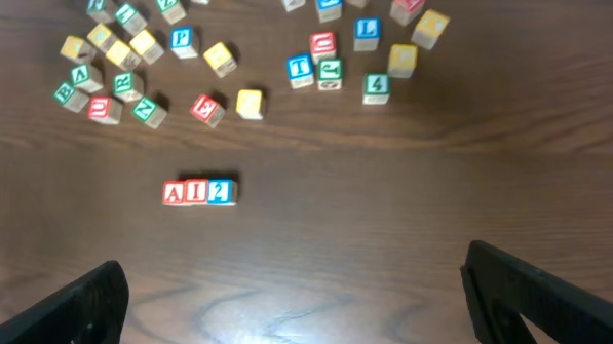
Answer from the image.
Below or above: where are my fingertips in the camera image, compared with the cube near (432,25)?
below
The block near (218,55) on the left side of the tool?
yes
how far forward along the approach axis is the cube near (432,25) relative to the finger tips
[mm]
380 mm
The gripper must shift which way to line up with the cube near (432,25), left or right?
right
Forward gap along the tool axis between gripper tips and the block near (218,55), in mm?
400 mm
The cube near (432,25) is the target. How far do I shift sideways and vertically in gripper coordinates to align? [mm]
right 186 mm, up 50 mm
